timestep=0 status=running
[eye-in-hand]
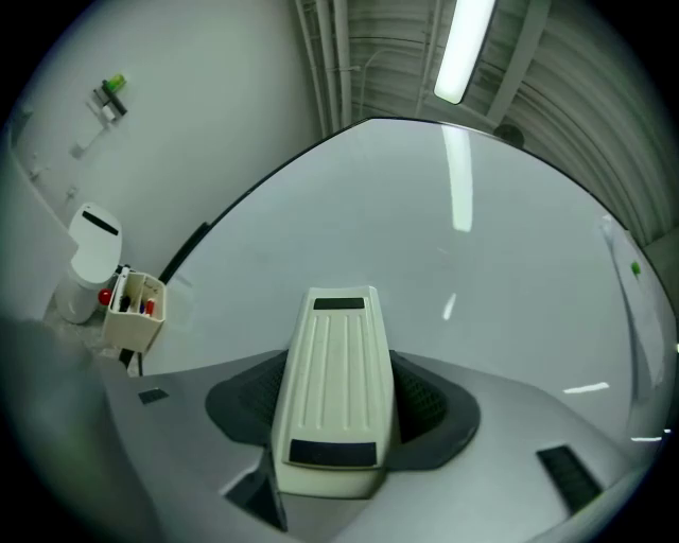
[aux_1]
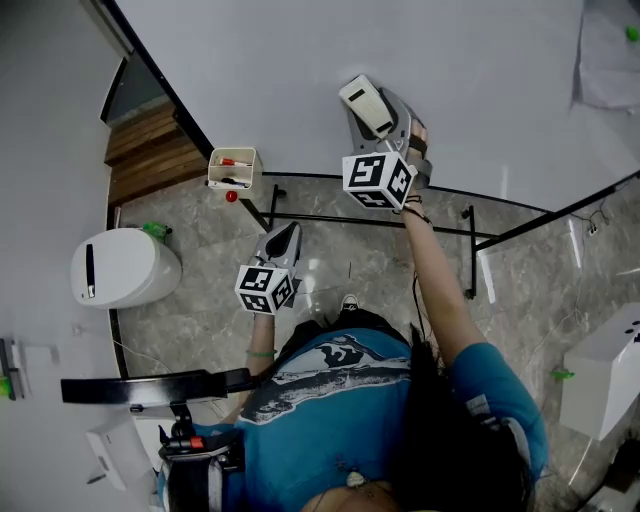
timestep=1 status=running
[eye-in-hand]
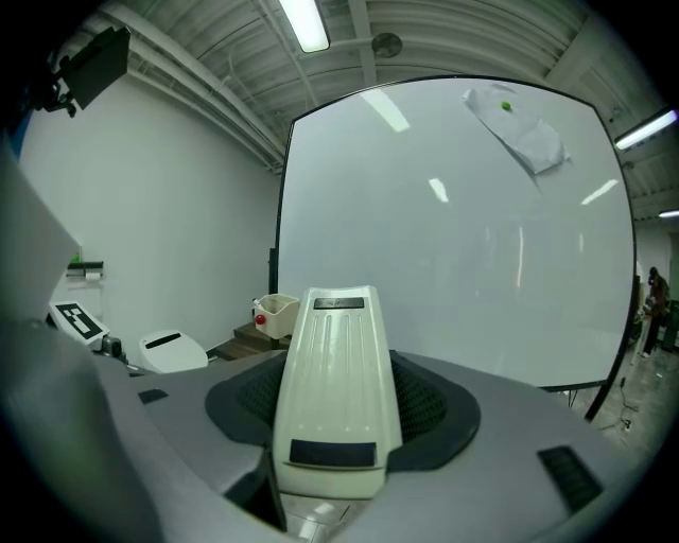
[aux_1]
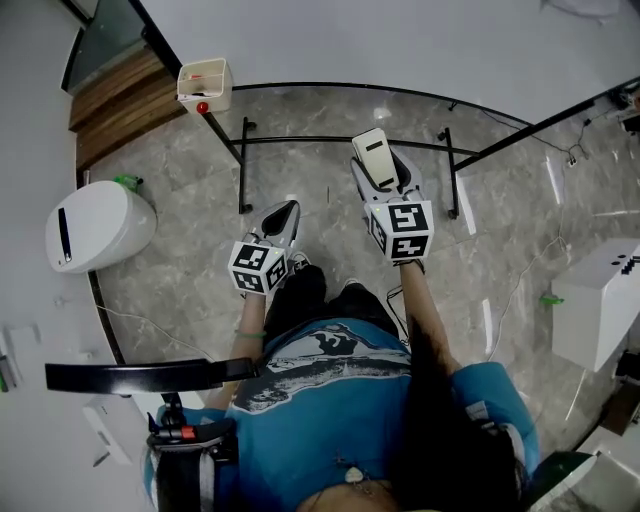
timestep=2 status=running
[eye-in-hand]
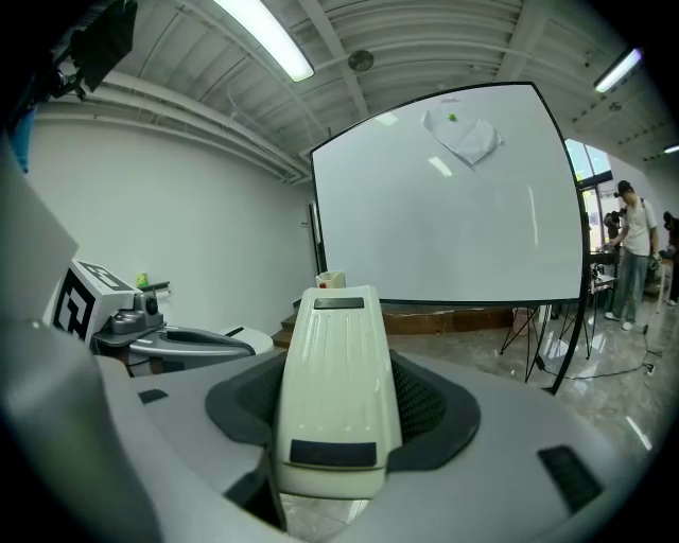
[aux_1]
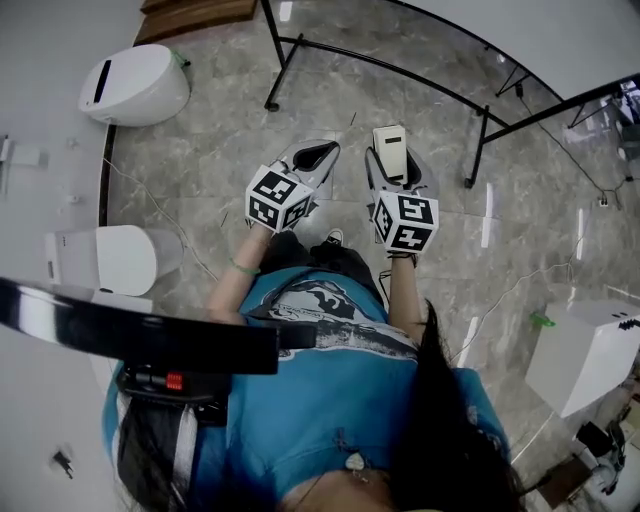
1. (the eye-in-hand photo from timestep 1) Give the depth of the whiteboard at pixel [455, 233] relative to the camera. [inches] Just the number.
12.0
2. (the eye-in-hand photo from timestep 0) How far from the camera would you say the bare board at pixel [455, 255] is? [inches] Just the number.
5.0
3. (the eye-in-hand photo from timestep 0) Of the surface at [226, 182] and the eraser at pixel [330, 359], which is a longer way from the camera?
surface at [226, 182]
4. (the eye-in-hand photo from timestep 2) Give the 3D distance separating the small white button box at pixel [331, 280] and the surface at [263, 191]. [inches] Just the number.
86.7
